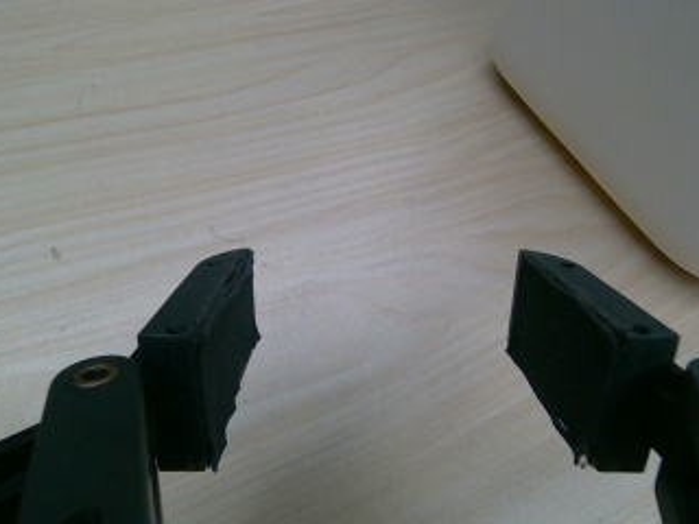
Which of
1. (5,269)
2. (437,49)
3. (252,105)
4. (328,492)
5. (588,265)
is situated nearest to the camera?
(328,492)

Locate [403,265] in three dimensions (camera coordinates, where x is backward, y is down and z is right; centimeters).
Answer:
(-16.9, 0.1, 1.9)

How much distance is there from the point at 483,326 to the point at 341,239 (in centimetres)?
5.8

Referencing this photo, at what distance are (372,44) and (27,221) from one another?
0.576ft

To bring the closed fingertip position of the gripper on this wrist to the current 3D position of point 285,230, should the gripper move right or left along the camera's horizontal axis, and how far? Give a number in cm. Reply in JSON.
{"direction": "left", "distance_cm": 3.2}

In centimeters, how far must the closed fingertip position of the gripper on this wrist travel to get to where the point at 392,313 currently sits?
4.6

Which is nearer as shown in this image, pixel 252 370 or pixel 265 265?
pixel 252 370

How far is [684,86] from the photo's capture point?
0.146 metres

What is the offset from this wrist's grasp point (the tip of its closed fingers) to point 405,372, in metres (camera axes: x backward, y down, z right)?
(-0.034, 0.027, 0.009)

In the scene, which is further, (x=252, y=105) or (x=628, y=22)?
(x=252, y=105)

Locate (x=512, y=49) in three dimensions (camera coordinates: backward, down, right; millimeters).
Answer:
(-209, -94, 72)

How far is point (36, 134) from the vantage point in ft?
0.606

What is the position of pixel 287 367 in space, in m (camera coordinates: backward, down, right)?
(-0.144, 0.032, -0.019)

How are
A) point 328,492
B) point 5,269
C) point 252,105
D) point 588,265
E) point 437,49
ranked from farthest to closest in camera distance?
1. point 437,49
2. point 252,105
3. point 588,265
4. point 5,269
5. point 328,492

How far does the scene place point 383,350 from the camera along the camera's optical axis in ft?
0.495

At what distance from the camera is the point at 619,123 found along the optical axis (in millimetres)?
172

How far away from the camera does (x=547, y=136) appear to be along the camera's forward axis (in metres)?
0.216

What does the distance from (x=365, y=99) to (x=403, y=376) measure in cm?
13.1

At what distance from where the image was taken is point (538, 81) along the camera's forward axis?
0.201 metres

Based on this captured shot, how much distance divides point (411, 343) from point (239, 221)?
0.247ft

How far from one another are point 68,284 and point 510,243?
15.4cm

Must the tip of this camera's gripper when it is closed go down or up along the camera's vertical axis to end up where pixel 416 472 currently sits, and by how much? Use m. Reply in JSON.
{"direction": "down", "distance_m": 0.051}

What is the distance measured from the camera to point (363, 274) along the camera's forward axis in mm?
166

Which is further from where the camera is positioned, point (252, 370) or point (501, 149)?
point (501, 149)

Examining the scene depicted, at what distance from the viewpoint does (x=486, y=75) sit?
9.32 inches

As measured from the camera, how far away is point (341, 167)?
192mm
